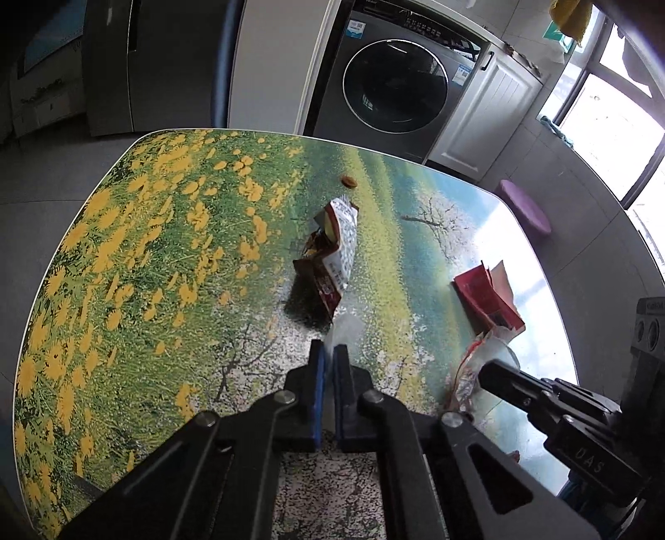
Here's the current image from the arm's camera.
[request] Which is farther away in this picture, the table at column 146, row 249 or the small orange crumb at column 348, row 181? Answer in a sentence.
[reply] The small orange crumb is deeper.
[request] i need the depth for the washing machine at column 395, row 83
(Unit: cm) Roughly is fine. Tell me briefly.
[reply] Somewhere near 83cm.
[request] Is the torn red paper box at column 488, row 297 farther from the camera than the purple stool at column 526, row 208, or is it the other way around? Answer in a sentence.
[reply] The purple stool is farther.
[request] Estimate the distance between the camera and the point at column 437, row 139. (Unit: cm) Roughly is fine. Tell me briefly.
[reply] Maybe 106cm.
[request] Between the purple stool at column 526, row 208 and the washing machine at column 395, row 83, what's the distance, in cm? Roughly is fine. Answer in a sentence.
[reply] It comes to 75cm.
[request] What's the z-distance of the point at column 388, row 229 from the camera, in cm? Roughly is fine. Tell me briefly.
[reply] Around 23cm.
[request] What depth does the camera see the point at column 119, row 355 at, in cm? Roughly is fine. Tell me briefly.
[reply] Somewhere near 11cm.
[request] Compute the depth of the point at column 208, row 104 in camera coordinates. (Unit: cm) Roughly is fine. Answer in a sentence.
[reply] The camera is 83cm from the point at column 208, row 104.
